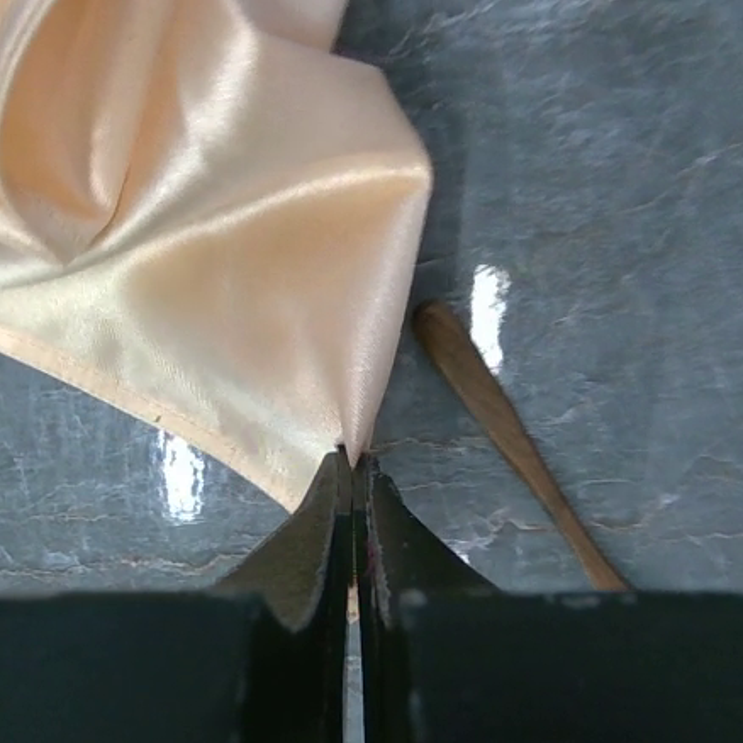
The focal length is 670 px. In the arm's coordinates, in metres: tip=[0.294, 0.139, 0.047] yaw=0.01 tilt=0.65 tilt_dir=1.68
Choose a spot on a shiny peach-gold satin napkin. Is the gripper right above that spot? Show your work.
Shiny peach-gold satin napkin: pixel (122, 173)
Where the gripper would land: (365, 423)
Offset right in the picture: about -0.057 m
Offset up in the picture: about 0.067 m
Picture right, in the arm's axes = (cos(yaw), sin(yaw)) = (cos(0.01), sin(0.01)) = (1.000, 0.010)
Picture up, in the arm's axes = (-sin(yaw), cos(yaw)) = (-0.010, 1.000)
Move = offset right * picture right + offset up * picture up = -0.057 * (1.000, 0.010) + 0.067 * (-0.010, 1.000) = (-0.058, 0.066) m
Target = tip + move = (0.294, 0.139) + (-0.058, 0.066) = (0.236, 0.205) m
Distance to move = sqrt((-0.058)^2 + 0.066^2) = 0.088 m
Lined up (within 0.02 m)? 0.088 >= 0.02, so no
